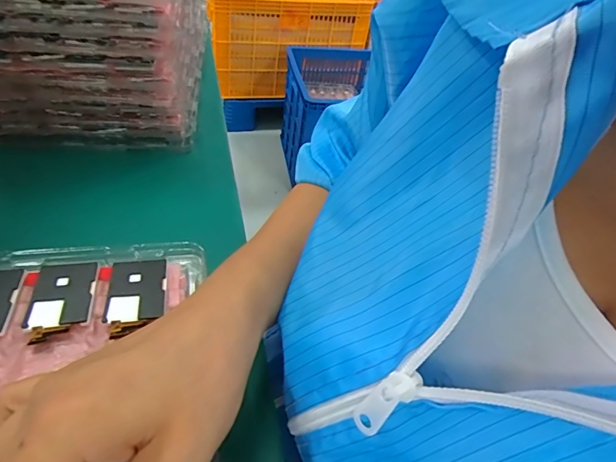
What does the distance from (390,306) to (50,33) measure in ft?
1.20

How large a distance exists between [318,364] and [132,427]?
7.7 centimetres

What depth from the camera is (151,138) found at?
421mm

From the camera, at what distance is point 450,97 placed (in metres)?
0.17

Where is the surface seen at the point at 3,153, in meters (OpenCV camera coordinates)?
(-0.295, -0.075, 0.386)

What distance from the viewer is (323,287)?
0.659 feet

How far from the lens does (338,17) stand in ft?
4.90

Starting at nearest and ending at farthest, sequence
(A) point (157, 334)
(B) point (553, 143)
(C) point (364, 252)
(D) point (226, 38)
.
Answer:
(B) point (553, 143) < (A) point (157, 334) < (C) point (364, 252) < (D) point (226, 38)

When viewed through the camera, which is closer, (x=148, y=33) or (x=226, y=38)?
(x=148, y=33)

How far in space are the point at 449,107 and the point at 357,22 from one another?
1536 millimetres

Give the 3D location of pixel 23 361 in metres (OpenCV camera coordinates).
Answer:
(-0.154, 0.071, 0.223)

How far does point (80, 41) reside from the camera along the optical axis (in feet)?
1.15

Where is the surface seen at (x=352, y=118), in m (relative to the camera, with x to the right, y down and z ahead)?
(0.029, -0.076, 0.281)

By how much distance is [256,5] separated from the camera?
1.40 m

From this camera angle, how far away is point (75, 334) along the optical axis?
238 millimetres

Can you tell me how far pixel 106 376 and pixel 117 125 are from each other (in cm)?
33.0

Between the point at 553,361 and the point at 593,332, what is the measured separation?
1.6cm

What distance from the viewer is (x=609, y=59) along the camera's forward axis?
4.49 inches

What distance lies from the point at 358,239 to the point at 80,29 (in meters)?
0.32

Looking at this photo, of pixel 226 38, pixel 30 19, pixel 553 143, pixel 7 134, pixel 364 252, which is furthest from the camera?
pixel 226 38

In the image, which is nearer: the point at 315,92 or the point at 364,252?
the point at 364,252

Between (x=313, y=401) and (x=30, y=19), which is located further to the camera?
(x=30, y=19)

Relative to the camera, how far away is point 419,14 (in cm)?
19.4
